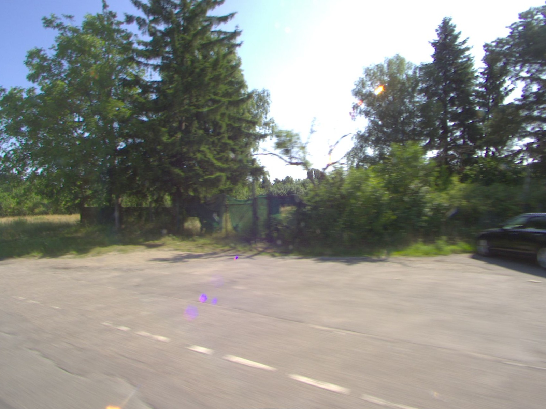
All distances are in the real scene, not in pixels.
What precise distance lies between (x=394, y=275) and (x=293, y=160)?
718 centimetres

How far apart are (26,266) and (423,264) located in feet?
39.9

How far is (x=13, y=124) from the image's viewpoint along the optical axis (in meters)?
15.9

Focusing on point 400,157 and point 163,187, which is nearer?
point 400,157

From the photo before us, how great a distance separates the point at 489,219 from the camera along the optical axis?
14331mm

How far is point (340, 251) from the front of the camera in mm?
12168

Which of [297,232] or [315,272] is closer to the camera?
[315,272]

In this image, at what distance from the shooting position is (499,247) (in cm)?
1077

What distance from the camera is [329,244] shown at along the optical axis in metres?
13.0

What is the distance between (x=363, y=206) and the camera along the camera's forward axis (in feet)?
43.0

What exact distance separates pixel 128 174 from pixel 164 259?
835 centimetres

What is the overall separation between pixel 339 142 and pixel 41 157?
14145mm

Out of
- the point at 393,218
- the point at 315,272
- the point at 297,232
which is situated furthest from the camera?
the point at 297,232

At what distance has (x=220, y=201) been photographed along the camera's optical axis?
54.4 ft

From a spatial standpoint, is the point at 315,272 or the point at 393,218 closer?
the point at 315,272

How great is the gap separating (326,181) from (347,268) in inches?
247

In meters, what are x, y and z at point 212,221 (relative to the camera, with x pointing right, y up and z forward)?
(-3.07, -0.82, 16.87)

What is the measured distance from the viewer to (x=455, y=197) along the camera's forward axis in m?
16.3

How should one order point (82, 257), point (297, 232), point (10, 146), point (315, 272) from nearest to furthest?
point (315, 272), point (82, 257), point (297, 232), point (10, 146)

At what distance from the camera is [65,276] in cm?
854

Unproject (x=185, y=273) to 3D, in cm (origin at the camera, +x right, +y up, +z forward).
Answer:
(-235, -179, 890)

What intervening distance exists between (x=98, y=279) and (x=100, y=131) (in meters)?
9.99

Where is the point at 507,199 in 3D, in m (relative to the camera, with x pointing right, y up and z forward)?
(10.24, 0.19, 14.77)
